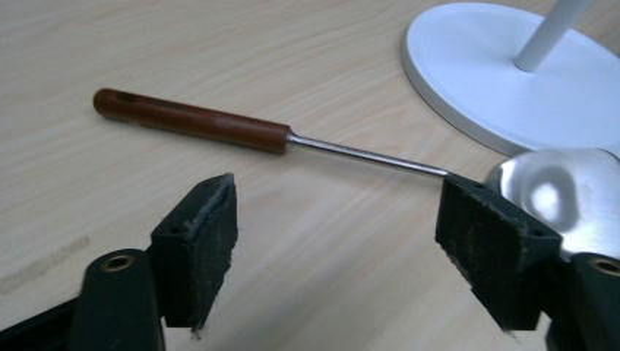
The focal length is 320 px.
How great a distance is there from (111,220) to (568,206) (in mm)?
260

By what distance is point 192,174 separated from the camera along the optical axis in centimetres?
19.0

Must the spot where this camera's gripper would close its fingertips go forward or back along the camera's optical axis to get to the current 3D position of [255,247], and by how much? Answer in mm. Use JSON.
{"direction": "forward", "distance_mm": 55}

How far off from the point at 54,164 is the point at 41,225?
1.59 inches

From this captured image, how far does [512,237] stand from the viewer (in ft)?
0.234

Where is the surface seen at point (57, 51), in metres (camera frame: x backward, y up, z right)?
(-0.240, 0.095, -0.193)

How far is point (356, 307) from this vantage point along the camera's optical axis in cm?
15.6

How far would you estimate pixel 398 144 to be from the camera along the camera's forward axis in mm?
220

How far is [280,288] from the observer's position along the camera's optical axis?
0.518 ft

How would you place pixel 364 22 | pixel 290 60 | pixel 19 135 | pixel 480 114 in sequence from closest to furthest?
pixel 19 135 → pixel 480 114 → pixel 290 60 → pixel 364 22

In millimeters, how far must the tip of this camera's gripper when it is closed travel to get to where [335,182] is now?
84

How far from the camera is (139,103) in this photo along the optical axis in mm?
196

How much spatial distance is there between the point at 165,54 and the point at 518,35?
1.050ft

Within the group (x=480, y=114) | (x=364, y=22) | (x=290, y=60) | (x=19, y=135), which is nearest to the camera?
(x=19, y=135)

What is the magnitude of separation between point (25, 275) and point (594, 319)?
0.209m

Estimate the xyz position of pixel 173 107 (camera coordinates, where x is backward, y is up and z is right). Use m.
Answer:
(-0.196, 0.042, -0.085)

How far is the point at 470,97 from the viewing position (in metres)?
0.241

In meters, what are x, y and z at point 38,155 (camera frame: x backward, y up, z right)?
(-0.188, 0.012, -0.162)

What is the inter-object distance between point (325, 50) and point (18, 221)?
0.237 metres

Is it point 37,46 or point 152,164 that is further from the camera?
point 37,46

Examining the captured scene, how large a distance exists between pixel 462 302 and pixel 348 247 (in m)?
0.064

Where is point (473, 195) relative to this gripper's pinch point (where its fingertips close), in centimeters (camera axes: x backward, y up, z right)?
(2.8, 0.2, 3.5)

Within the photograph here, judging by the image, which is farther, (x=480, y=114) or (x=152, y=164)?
(x=480, y=114)

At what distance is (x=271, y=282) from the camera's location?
0.522ft

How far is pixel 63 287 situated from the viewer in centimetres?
14.9

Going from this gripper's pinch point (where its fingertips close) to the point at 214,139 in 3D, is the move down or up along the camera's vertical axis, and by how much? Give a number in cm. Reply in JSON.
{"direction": "up", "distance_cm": 3.0}

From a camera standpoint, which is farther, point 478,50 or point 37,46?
point 478,50
